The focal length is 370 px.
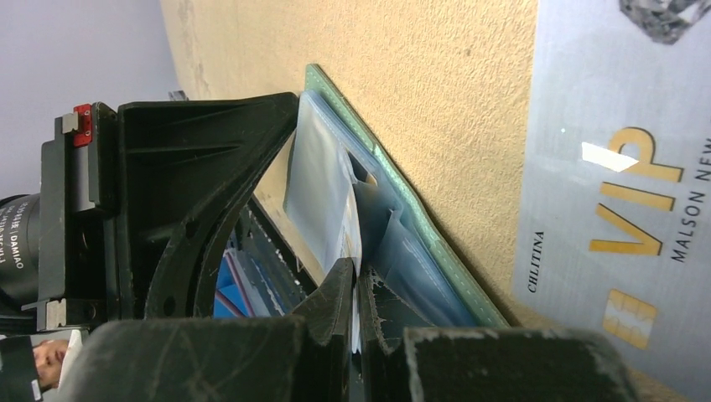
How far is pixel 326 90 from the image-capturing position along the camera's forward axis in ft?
0.511

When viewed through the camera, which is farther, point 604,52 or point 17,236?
point 17,236

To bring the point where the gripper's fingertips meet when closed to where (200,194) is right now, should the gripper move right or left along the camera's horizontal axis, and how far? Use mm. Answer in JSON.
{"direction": "left", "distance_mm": 72}

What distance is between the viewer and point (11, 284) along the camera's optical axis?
0.146 meters

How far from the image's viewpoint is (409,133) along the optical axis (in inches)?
4.71

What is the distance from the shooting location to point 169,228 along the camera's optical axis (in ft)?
0.501

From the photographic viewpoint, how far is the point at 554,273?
0.086 meters

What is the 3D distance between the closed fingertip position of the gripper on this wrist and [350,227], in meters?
0.018

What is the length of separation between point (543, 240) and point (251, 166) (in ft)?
0.430

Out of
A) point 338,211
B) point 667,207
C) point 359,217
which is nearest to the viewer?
point 667,207

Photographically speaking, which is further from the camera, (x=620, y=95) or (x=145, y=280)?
(x=145, y=280)

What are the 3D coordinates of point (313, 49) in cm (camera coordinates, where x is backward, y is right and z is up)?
(-16.1, -2.1, 6.9)

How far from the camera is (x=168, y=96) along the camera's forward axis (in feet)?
2.143

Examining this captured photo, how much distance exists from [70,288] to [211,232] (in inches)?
2.23

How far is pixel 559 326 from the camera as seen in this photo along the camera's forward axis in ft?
0.293

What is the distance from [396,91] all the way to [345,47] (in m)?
0.034

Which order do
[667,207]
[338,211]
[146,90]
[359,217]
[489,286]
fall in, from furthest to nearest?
1. [146,90]
2. [338,211]
3. [359,217]
4. [489,286]
5. [667,207]

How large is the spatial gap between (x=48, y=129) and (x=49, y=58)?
0.368 ft

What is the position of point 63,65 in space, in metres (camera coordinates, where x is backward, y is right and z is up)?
(-0.553, -0.460, 0.216)

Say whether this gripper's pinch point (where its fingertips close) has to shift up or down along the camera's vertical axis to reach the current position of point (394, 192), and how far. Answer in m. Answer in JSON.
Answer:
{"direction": "up", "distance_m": 0.031}

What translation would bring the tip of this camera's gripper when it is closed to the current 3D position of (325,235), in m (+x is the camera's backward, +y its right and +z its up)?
(-0.040, -0.017, 0.011)

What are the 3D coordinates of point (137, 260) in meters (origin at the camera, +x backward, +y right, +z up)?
(-0.146, -0.091, -0.022)

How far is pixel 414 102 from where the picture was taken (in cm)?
11.4

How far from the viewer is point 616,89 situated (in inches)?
2.56

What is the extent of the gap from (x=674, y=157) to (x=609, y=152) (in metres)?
0.010

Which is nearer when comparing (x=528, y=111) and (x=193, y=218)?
(x=528, y=111)

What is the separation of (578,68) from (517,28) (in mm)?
17
